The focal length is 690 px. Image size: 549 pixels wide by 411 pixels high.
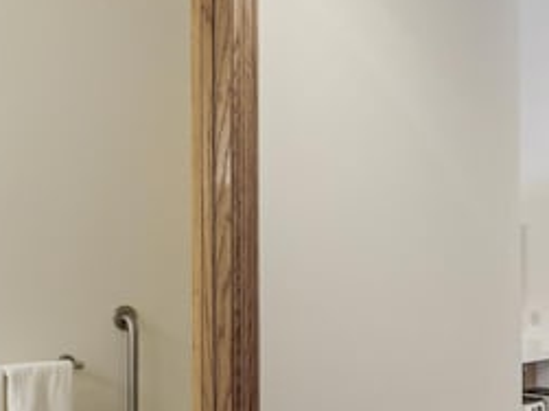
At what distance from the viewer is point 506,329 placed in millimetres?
2024

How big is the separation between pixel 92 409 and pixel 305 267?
1089 millimetres

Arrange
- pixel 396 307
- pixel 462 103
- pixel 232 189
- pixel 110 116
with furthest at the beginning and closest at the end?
1. pixel 110 116
2. pixel 462 103
3. pixel 396 307
4. pixel 232 189

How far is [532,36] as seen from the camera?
9.61 feet

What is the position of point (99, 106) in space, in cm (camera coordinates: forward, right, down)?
(220, -54, -30)

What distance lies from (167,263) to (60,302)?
1.31 feet

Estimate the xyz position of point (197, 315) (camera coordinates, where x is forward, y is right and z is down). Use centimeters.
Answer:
(123, -14, 20)

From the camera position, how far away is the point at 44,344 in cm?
199

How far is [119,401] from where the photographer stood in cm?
214

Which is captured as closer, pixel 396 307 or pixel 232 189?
pixel 232 189

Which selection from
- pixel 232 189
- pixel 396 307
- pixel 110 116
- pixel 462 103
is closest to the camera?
pixel 232 189

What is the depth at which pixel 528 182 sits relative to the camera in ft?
20.5

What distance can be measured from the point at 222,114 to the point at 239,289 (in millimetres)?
308

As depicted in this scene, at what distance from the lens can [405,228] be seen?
1.63 metres

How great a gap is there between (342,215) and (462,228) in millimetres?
544

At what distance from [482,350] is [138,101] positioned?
1325 mm

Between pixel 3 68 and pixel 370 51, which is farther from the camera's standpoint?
pixel 3 68

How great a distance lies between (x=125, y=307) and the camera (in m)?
2.17

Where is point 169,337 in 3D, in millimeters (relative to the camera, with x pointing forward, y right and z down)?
(2271, -349, 446)

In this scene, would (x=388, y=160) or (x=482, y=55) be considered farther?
(x=482, y=55)

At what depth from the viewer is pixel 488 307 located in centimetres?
194

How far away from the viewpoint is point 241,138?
1241 millimetres

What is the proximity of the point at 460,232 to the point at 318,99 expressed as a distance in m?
0.65
